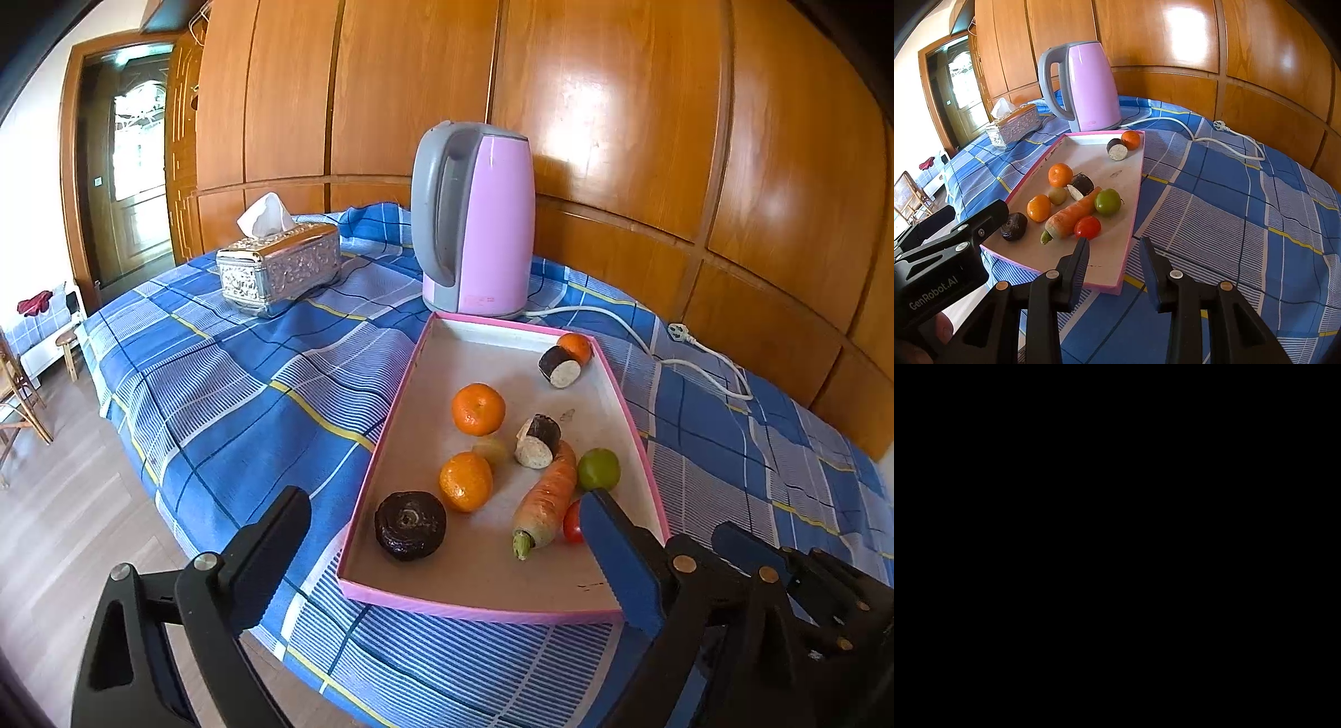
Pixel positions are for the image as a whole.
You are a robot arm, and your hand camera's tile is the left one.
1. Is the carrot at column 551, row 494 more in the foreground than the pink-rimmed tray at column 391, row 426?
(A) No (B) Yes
B
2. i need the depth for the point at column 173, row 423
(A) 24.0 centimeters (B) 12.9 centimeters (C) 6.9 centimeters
A
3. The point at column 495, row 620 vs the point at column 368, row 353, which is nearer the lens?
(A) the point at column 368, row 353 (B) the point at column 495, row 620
B
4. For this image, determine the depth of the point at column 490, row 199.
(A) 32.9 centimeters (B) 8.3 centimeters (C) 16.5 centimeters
A
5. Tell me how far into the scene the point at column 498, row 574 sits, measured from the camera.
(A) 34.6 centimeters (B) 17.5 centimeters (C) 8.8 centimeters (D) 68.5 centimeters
B
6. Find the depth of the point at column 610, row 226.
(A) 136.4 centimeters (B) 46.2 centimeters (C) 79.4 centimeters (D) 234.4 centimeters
B
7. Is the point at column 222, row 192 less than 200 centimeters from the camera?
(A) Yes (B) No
A
